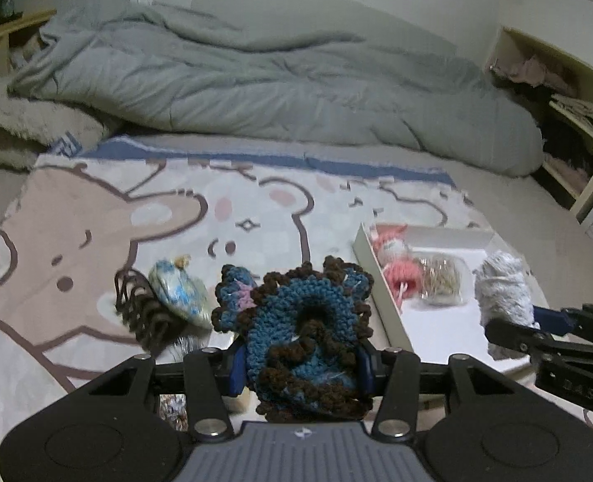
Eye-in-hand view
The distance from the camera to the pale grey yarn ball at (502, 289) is 7.2 in.
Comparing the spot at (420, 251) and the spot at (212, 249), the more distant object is the spot at (420, 251).
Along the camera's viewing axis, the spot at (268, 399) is 4.4 in out.
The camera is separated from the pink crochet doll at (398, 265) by 16.1 in.
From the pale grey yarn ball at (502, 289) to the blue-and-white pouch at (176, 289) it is 10.8 in.
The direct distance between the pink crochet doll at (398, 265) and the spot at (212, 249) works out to 10.0 in.
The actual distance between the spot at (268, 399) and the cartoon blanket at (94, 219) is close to 17.0 in.
